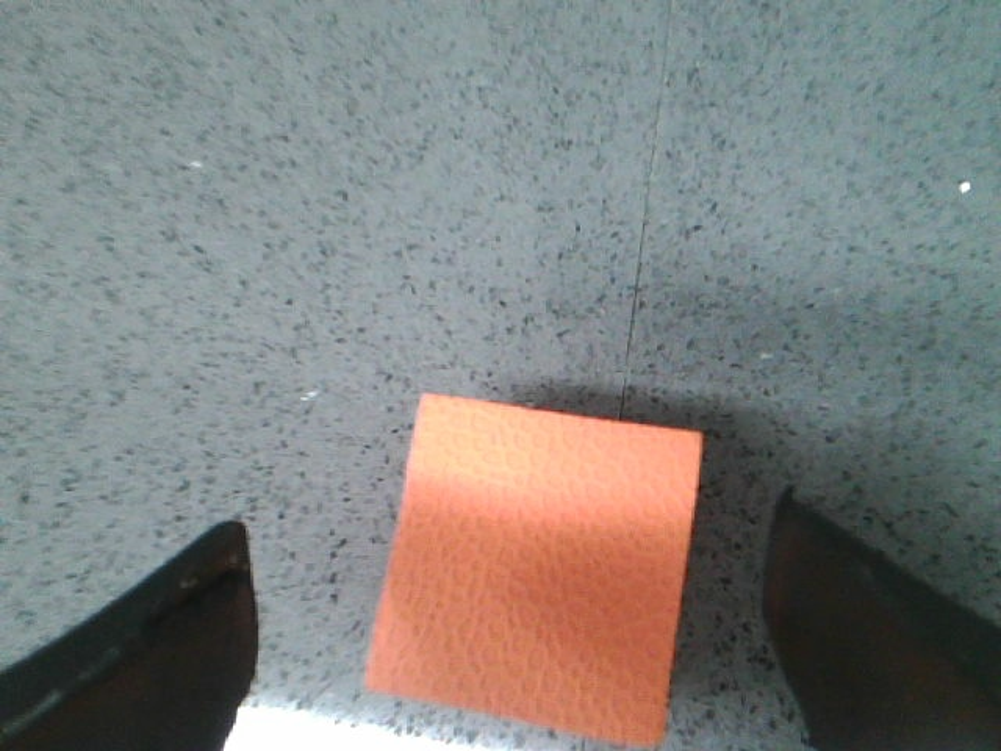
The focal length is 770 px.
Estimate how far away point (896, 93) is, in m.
0.240
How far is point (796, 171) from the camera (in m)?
0.237
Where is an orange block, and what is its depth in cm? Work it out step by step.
Position in the image: (529, 606)
Edges: (513, 717), (556, 414)
Apparent size = sqrt((556 - 513)^2 + (717 - 414)^2) = 306 px
Actual size: about 6.0 cm
Depth = focal length * actual size / apparent size = 770 * 6.0 / 306 = 15.1 cm
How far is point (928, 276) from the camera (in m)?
0.222
